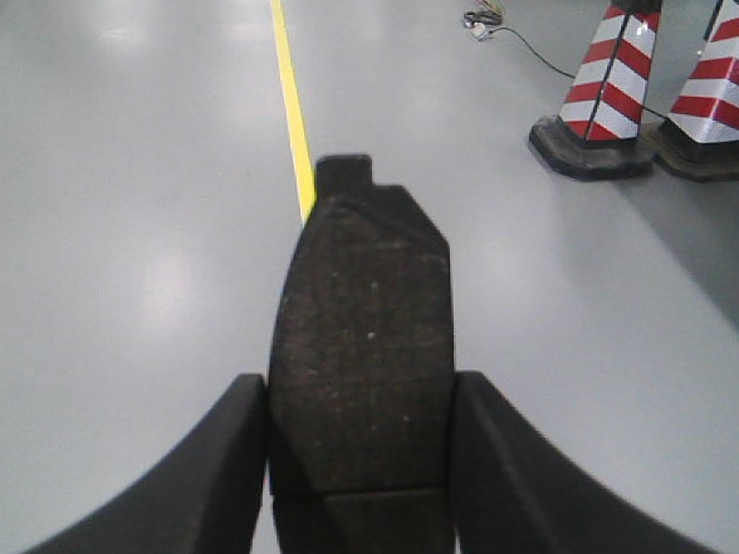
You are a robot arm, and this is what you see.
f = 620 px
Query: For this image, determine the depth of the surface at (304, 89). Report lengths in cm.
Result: 245
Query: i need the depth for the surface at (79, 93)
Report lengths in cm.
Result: 234
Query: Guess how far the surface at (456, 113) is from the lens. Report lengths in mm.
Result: 2349
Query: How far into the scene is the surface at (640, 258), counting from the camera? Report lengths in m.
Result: 1.74
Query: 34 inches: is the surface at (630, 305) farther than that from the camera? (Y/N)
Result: Y
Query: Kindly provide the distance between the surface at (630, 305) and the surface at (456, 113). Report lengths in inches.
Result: 43
